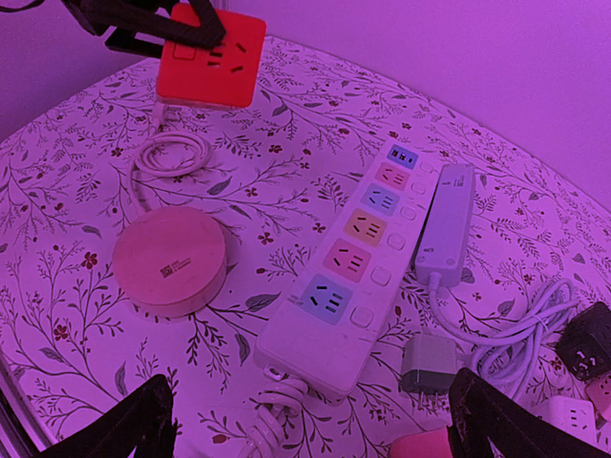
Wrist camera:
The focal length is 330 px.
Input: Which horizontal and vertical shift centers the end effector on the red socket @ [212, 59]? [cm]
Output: 5.6 to the left; 10.6 up
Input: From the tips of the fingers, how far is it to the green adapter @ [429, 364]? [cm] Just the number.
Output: 16.9
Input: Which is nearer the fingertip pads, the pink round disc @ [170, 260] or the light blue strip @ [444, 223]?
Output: pink round disc
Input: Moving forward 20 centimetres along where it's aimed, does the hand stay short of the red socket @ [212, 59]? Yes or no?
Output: no
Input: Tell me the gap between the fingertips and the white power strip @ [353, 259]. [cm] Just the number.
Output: 18.5
